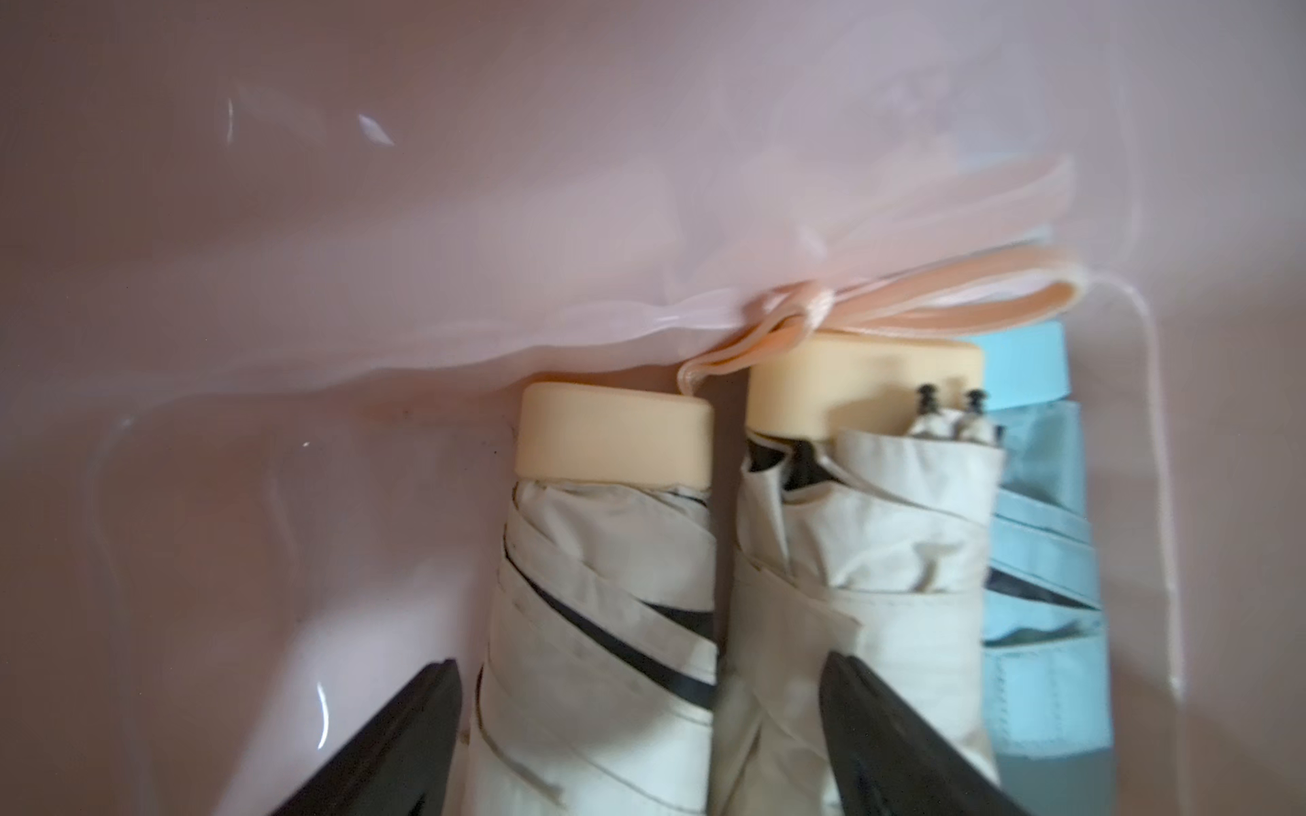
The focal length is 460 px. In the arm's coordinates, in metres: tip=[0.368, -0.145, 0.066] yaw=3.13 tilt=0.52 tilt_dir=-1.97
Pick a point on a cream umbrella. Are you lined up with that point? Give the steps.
Cream umbrella: at (609, 585)
Spot straight below the gripper: (633, 656)
Offset right in the picture ≈ -0.005 m
Offset up in the picture ≈ 0.015 m
Picture right, in the arm's axes = (cos(yaw), sin(yaw)) = (cos(3.13), sin(3.13)) = (-1.000, 0.012)
Picture up, in the arm's axes = (-sin(yaw), cos(yaw)) = (-0.012, -1.000)
Move = offset right × picture right + offset up × picture up = -0.005 × (-1.000, 0.012) + 0.015 × (-0.012, -1.000) = (0.005, -0.015) m
Target = tip + move = (0.368, -0.145) + (0.005, -0.015) = (0.373, -0.160) m
Distance to move = √(0.005² + (-0.015)²) = 0.016 m
Lined up (within 0.02 m)? 0.016 < 0.02, so yes
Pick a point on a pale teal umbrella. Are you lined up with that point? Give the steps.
Pale teal umbrella: at (1038, 600)
Spot straight below the gripper: (633, 656)
Offset right in the picture ≈ 0.118 m
Offset up in the picture ≈ 0.002 m
Picture right, in the arm's axes = (cos(yaw), sin(yaw)) = (cos(3.13), sin(3.13)) = (-1.000, 0.012)
Picture up, in the arm's axes = (-sin(yaw), cos(yaw)) = (-0.012, -1.000)
Move = offset right × picture right + offset up × picture up = 0.118 × (-1.000, 0.012) + 0.002 × (-0.012, -1.000) = (-0.118, -0.001) m
Target = tip + move = (0.368, -0.145) + (-0.118, -0.001) = (0.250, -0.146) m
Distance to move = √((-0.118)² + (-0.001)²) = 0.118 m
Lined up (within 0.02 m)? 0.118 ≥ 0.02, so no
